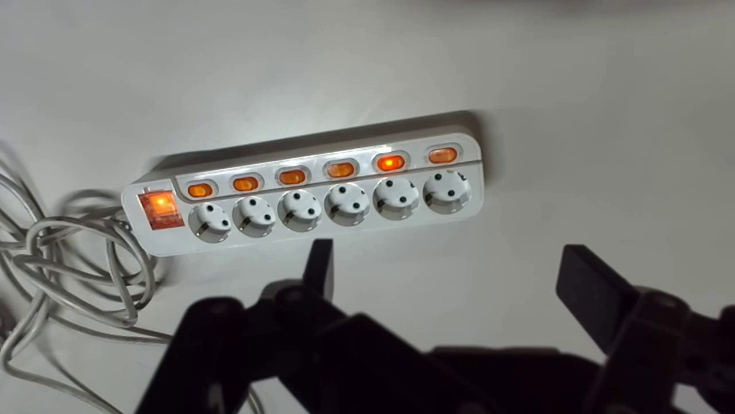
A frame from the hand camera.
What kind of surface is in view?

A plain, pale surface

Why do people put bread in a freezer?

Freezing bread keeps it from going stale or moldy for longer.

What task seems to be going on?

Operating a power strip's switches

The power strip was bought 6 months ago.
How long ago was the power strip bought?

6 months ago

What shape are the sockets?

Round

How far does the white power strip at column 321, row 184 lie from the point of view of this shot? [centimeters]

around 35.2cm

